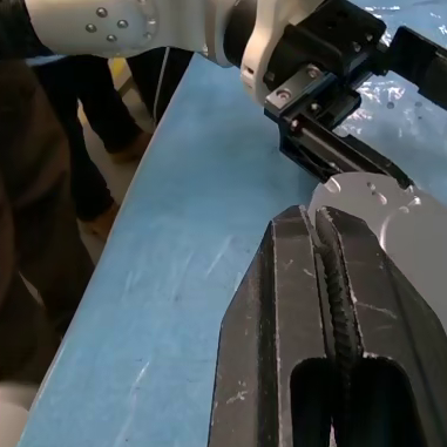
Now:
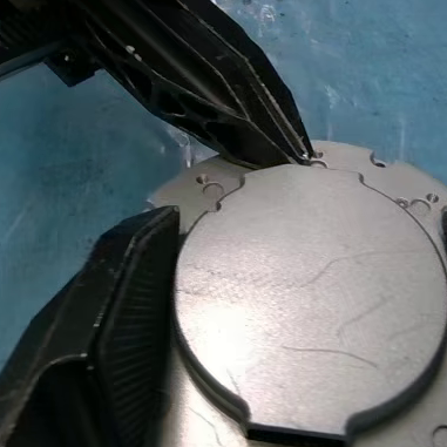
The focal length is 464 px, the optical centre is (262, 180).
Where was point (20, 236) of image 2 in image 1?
[216, 274]
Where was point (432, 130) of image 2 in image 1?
out of view
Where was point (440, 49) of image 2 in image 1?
out of view
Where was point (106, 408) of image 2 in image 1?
on the gripper
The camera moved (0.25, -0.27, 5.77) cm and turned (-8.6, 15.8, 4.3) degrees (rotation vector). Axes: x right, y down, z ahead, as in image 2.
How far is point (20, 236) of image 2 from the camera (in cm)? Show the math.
Match in image 1: (216, 274)
Lens distortion: small
Corrected for the turn = (216, 274) rotated by (8.6, -15.8, -4.3) degrees = (87, 215)
Parallax in x = 87 - 20 = 67 px
Pixels from centre = 87 - 262 = -175 px
Depth = (focal length × move right - pixels from centre × move ahead) / parallax = (464 × 0.25 - (-175) × 5.77) / 67 = (116 - (-1009.75)) / 67 = 1125.75 / 67 = 16.8 cm
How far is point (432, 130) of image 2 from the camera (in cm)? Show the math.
Match in image 1: out of view, so can't triangulate
Estimated depth ≈ 17.4 cm
